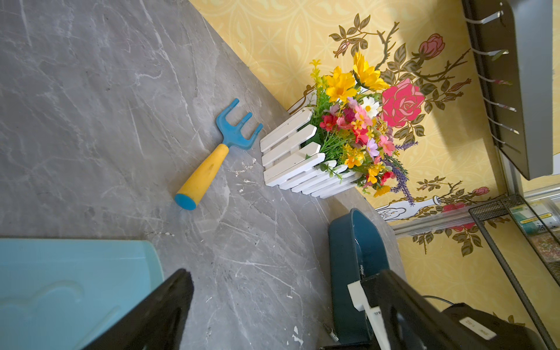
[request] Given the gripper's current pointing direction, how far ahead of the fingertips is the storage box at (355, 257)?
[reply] approx. 18.4cm
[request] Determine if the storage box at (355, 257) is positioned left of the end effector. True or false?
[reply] false
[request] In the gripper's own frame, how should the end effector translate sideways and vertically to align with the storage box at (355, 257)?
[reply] right: 13.2cm; down: 20.2cm
